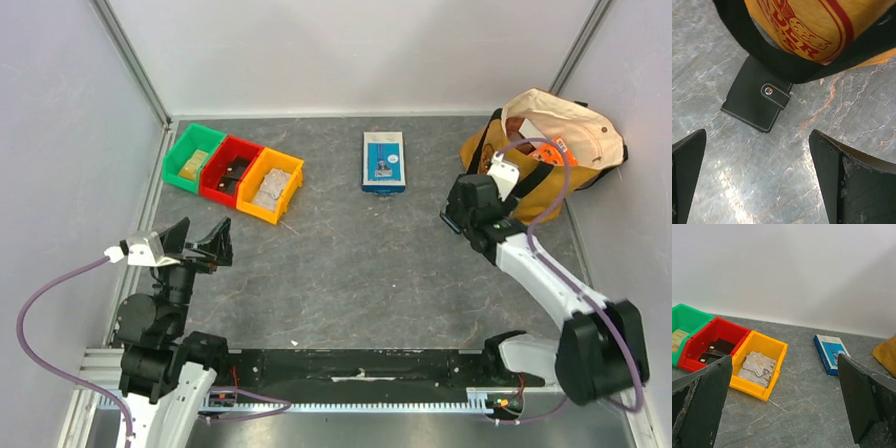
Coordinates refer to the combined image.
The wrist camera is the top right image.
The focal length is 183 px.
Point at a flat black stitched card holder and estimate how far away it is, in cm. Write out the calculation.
Position in the image: (755, 100)
Edges: (733, 81), (783, 108)
Apparent size = √((783 − 733)² + (108 − 81)²) = 57 px
Physical size ≈ 7.9 cm
Depth = focal length × physical size / apparent size = 183 × 7.9 / 57 = 25.4 cm
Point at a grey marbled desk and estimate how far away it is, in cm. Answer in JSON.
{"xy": [853, 112], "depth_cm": 25.3}
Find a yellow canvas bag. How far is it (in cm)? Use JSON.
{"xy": [821, 23], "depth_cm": 11.9}
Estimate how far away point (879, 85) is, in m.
0.252
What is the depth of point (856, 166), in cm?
8.0
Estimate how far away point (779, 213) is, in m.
0.253
